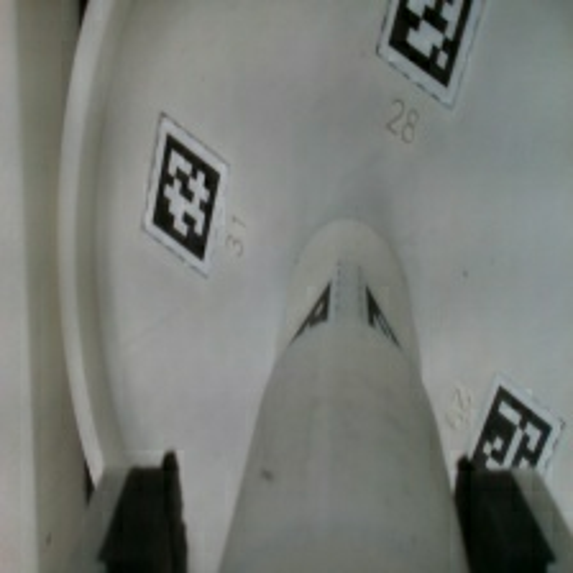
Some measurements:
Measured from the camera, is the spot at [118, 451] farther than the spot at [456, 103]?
Yes
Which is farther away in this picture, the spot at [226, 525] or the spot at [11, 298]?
spot at [226, 525]
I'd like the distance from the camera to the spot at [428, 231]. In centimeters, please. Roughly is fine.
14
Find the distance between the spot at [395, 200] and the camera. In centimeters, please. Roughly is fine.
14
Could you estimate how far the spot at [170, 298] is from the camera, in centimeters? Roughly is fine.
16
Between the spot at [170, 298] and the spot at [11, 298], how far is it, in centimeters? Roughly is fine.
5
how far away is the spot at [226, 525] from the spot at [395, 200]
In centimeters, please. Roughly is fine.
10
